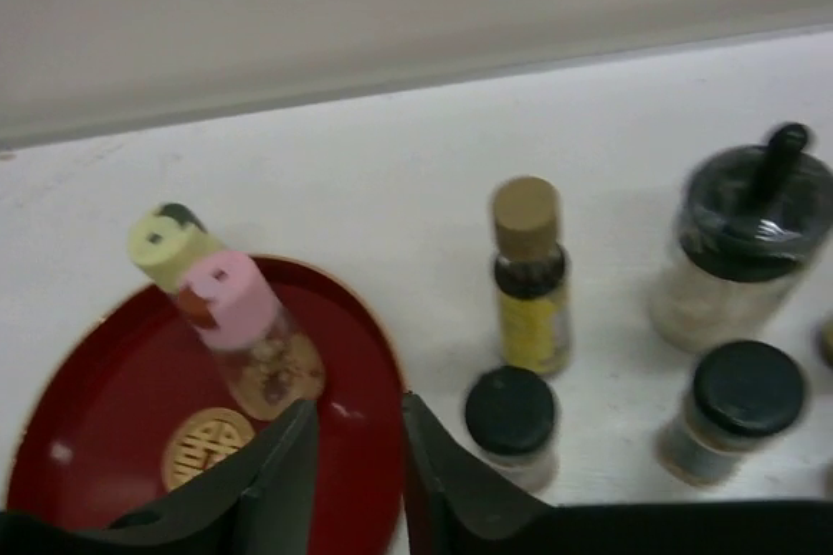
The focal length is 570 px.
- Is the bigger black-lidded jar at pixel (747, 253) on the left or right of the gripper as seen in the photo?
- right
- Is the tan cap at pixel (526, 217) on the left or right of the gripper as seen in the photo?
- right
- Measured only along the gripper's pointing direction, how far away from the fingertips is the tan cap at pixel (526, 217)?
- roughly 4.1 inches
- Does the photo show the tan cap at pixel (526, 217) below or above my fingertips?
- above
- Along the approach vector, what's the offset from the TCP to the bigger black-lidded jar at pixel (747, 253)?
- roughly 4.0 inches
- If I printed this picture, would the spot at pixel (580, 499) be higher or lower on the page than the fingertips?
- lower
